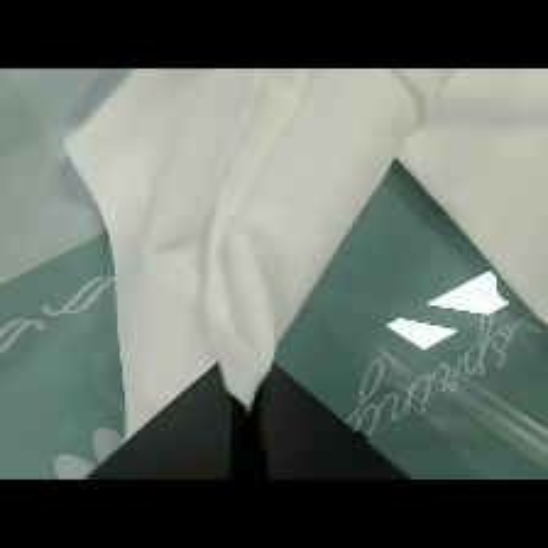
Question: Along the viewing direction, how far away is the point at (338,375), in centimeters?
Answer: 26.3 cm

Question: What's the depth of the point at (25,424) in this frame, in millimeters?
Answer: 225 mm

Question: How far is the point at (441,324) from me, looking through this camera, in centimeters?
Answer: 27.4 cm

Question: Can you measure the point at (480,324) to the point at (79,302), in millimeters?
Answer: 185 mm

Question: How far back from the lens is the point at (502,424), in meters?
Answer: 0.303 m

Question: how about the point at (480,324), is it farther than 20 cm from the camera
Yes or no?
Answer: yes

